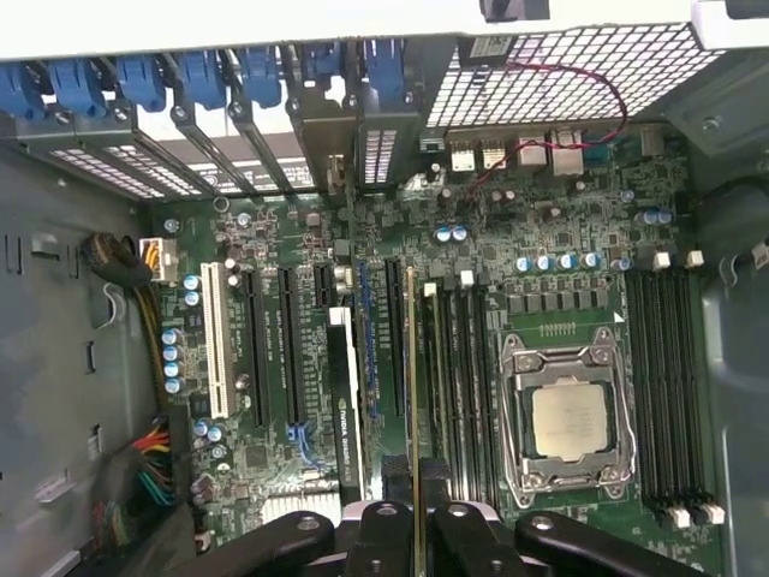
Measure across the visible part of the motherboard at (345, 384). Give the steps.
Physical span ≈ 28.0 cm
Endpoints: (168, 400), (647, 358)
Apparent span = √((647 - 168)² + (400 - 358)²) = 481 px
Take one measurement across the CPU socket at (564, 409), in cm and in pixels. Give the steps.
Physical span ≈ 8.4 cm
Endpoints: (558, 348), (573, 489)
Apparent span = √((573 - 558)² + (489 - 348)²) = 142 px
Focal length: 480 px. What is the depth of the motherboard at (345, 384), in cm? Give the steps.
Depth = focal length × physical span / apparent span = 480 × 28.0 / 481 = 27.9 cm
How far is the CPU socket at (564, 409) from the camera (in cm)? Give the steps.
Depth = focal length × physical span / apparent span = 480 × 8.4 / 142 = 28.4 cm
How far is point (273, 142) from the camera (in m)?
0.195
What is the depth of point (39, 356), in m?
0.181
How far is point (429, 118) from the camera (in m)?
0.232
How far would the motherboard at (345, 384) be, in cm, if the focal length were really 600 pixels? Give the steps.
Depth = focal length × physical span / apparent span = 600 × 28.0 / 481 = 34.9 cm
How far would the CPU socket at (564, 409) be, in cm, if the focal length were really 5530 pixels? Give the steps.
Depth = focal length × physical span / apparent span = 5530 × 8.4 / 142 = 327.1 cm
